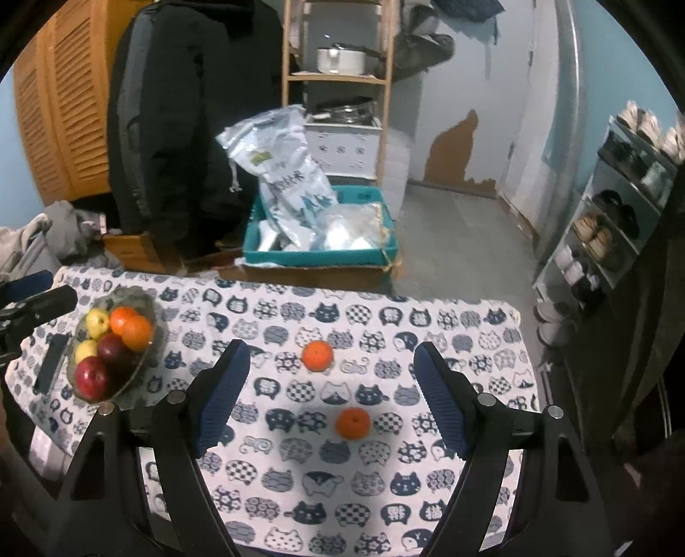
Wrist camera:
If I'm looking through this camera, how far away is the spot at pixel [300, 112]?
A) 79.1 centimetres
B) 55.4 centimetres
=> B) 55.4 centimetres
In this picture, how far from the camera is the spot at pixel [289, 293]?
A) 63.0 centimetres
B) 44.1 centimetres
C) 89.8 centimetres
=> B) 44.1 centimetres
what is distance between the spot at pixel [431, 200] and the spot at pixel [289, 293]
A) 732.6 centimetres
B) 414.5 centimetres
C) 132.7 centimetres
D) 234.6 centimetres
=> C) 132.7 centimetres
